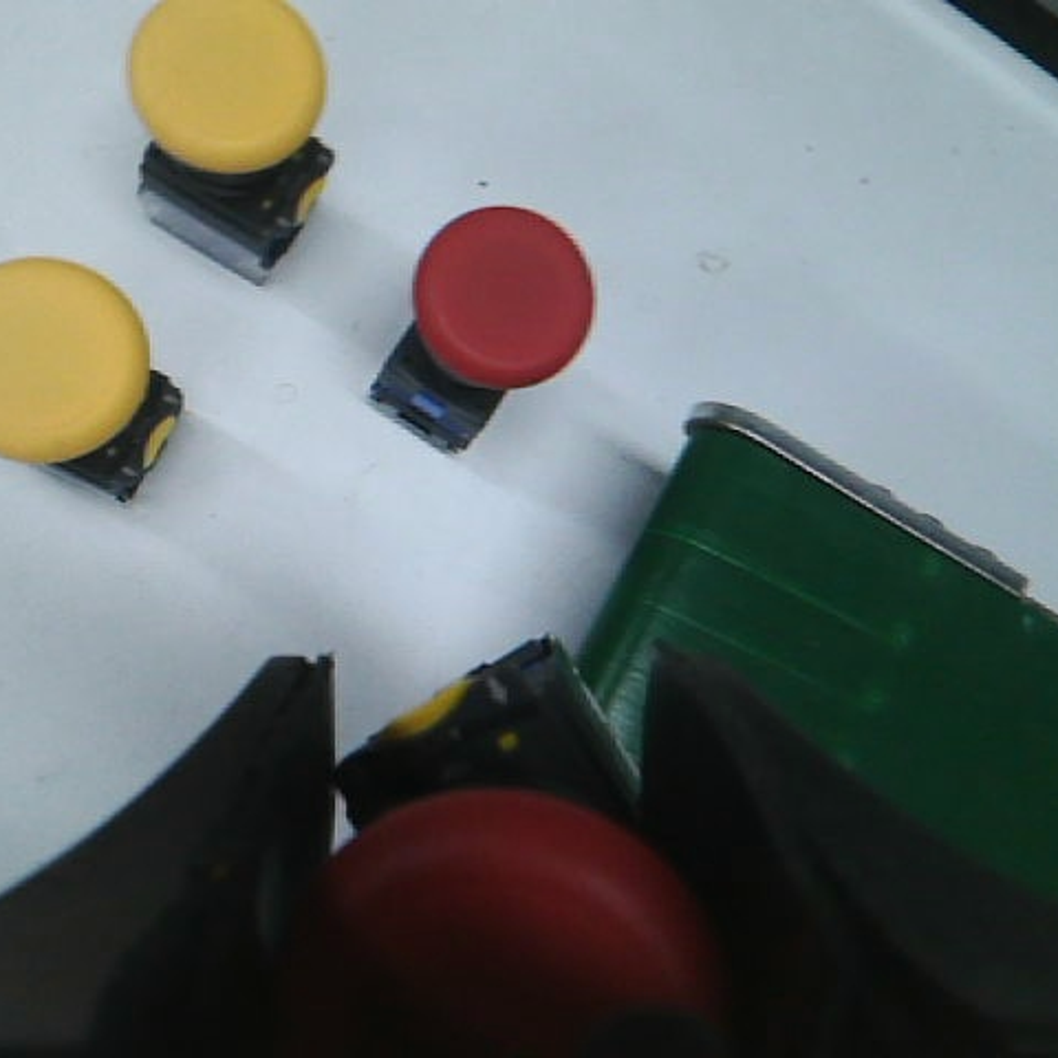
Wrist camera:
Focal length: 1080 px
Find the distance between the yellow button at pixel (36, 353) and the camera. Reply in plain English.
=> The camera sees the yellow button at pixel (36, 353) at a depth of 19.8 centimetres.
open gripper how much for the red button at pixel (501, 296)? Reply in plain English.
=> A gripper closing on the red button at pixel (501, 296) needs an opening of about 3.7 centimetres.
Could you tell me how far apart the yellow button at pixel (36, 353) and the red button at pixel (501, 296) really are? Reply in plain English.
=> In the real scene, the yellow button at pixel (36, 353) and the red button at pixel (501, 296) are separated by 8.9 centimetres, point to point.
